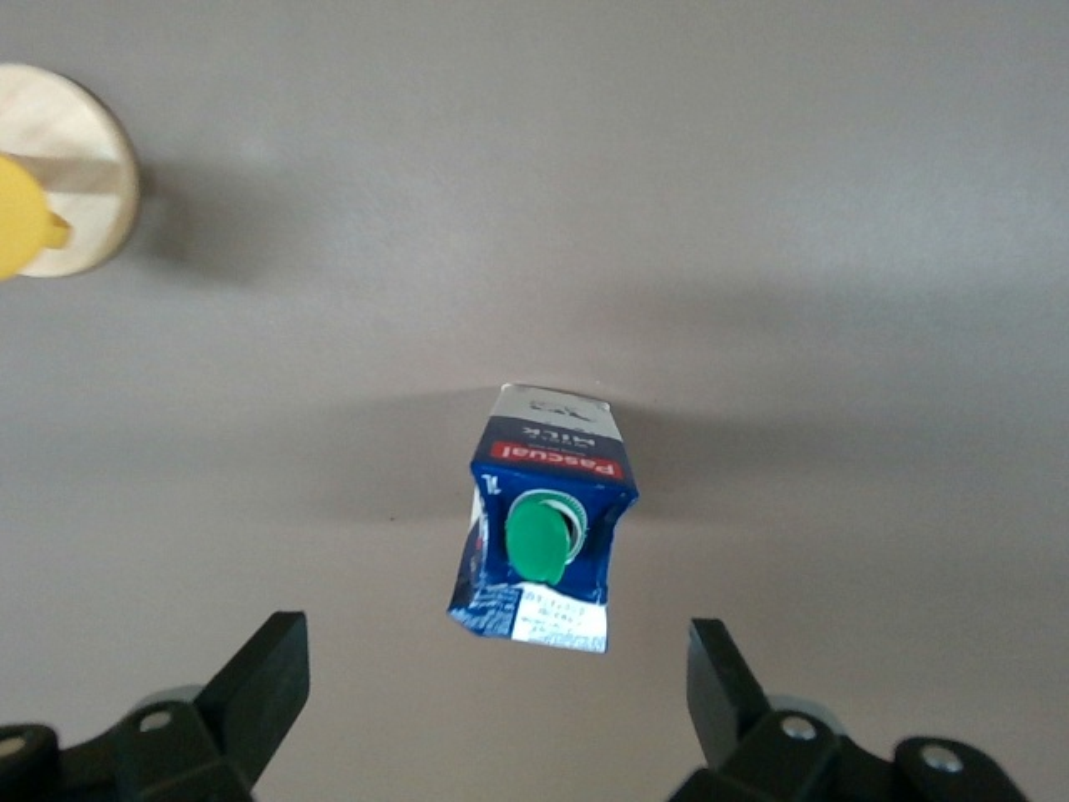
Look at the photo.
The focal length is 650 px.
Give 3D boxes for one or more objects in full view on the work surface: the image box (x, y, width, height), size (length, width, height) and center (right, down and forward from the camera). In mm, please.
blue milk carton: [449, 384, 189, 269]; [77, 66, 207]; [5, 43, 348] mm

